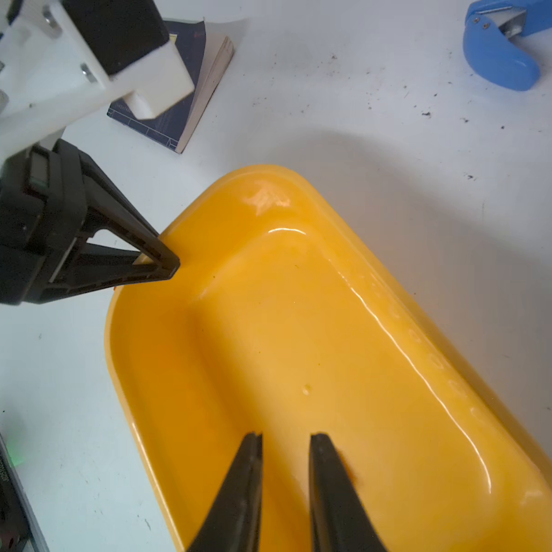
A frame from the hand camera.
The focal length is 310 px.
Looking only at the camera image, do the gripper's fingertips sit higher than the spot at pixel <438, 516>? Yes.
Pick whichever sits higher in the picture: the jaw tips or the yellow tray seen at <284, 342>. The yellow tray seen at <284, 342>.
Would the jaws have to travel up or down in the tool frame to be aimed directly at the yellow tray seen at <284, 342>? Down.
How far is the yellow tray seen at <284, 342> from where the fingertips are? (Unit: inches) Approximately 5.3 inches.
